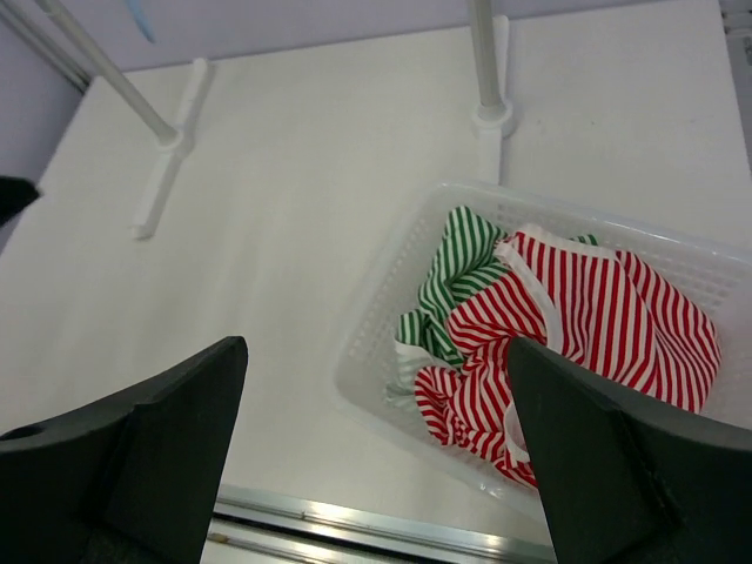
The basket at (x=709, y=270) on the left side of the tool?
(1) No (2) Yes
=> (1) No
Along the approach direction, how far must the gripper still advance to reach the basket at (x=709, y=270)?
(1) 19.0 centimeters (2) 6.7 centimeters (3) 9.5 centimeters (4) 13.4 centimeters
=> (1) 19.0 centimeters
